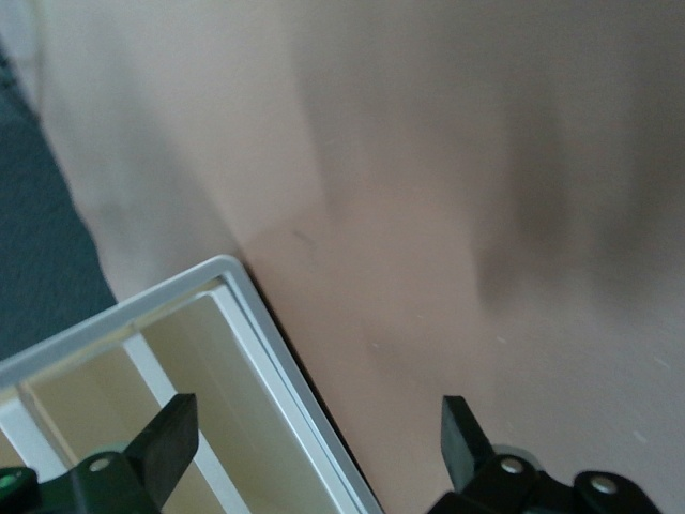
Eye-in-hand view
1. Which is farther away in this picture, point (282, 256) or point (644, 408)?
point (282, 256)
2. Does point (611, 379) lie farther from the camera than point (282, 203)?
no
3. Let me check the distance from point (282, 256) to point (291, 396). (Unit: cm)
11.3
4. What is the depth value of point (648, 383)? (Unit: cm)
14.5
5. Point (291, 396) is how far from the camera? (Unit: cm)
31.2
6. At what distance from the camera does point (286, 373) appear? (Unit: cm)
30.8
